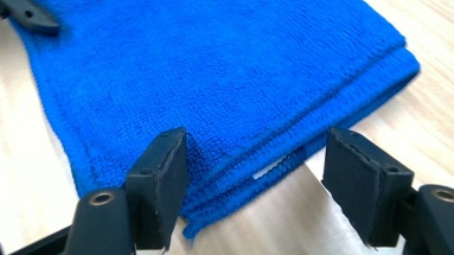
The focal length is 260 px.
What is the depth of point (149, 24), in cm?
12.8
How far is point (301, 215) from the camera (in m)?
0.105
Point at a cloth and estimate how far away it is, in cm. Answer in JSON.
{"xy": [222, 61], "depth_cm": 11.5}
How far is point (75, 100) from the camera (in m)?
0.101
